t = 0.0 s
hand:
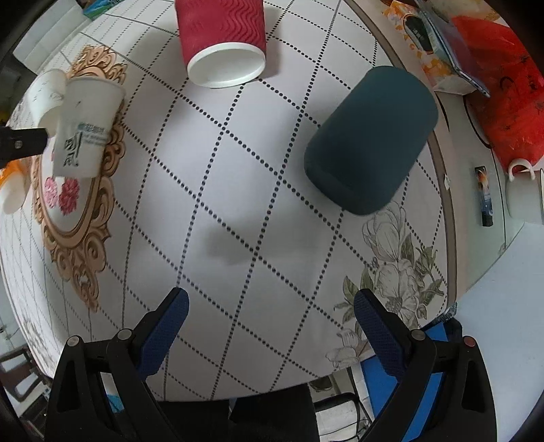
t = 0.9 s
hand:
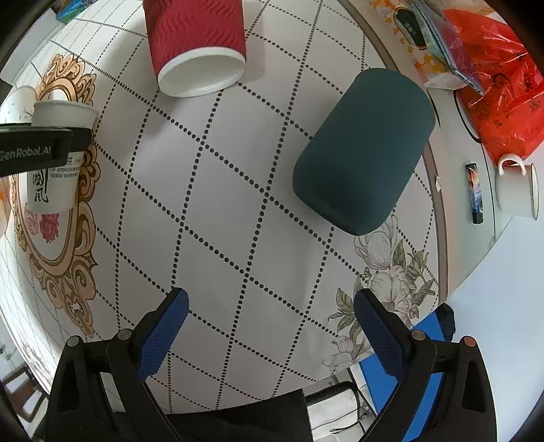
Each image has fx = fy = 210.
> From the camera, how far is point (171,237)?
0.167 m
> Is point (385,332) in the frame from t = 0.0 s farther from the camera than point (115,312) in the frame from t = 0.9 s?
no
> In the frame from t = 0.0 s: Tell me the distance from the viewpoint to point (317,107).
0.178 m
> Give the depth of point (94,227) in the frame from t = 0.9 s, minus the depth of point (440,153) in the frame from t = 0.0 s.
-0.037 m
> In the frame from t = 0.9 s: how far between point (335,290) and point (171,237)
0.162 m
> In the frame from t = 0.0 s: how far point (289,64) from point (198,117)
0.112 m
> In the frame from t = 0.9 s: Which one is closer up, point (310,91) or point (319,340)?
point (310,91)
